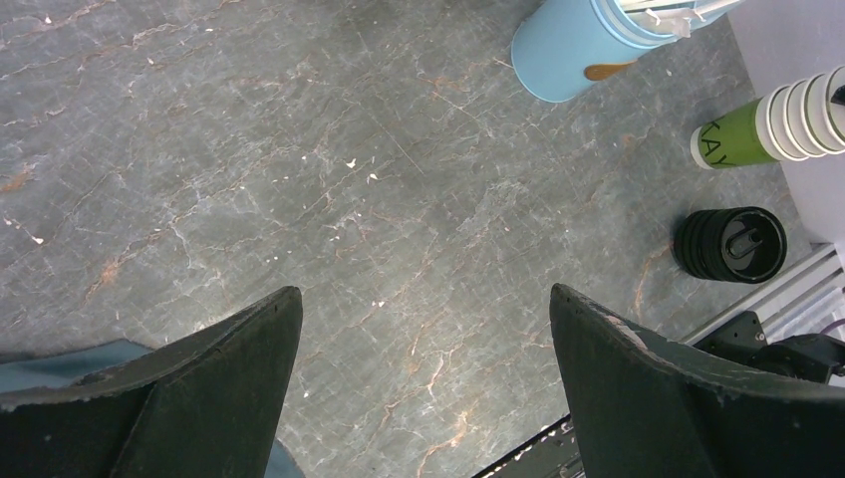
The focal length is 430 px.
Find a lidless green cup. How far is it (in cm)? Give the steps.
Position in the image: (731, 143)
Endpoints: (692, 137), (772, 126)
Size in the image = √((772 - 692)² + (137 - 126)²) = 81 px
Actual size ≈ 10.2 cm
Depth = focal length × actual size / size in the image = 430 × 10.2 / 81 = 54.1 cm
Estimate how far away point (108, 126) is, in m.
0.371
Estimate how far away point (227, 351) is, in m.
0.094
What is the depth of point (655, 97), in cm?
56.8
